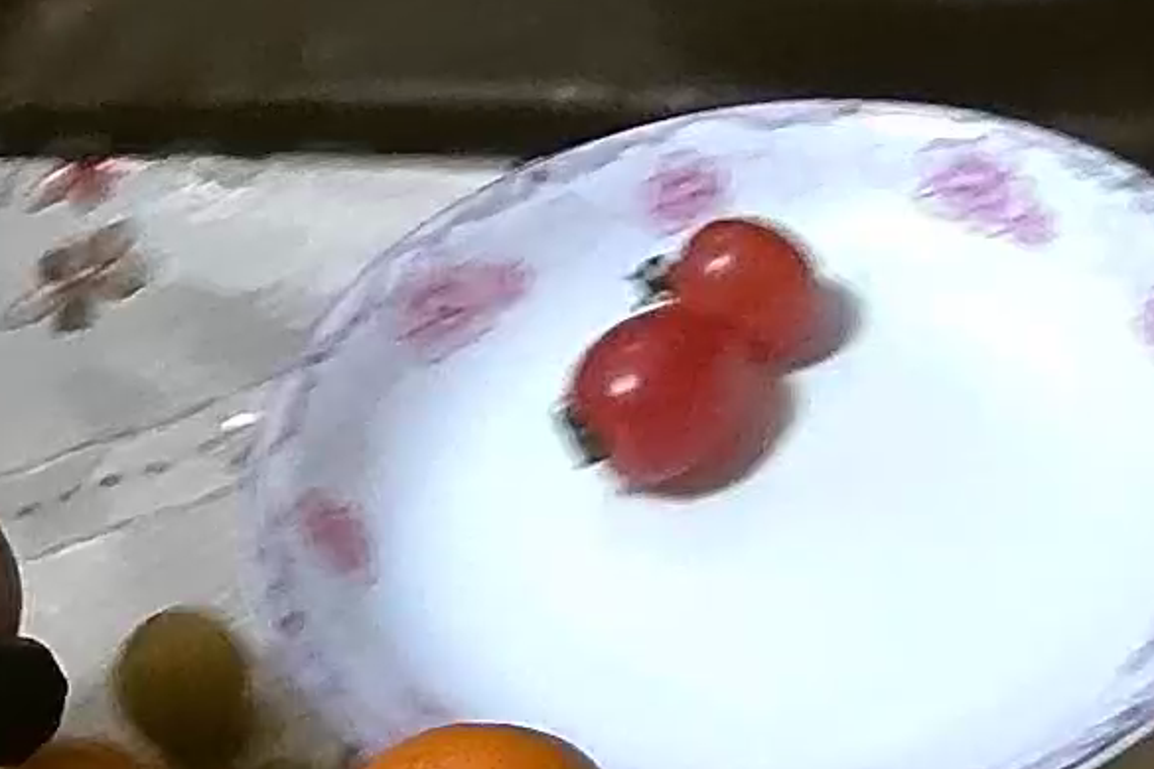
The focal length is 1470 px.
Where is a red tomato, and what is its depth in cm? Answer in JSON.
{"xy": [675, 399], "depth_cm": 25.6}
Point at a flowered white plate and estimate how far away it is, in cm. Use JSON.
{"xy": [1026, 515], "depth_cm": 24.0}
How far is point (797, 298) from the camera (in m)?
0.27
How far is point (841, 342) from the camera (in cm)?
28.3
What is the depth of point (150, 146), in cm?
41.4
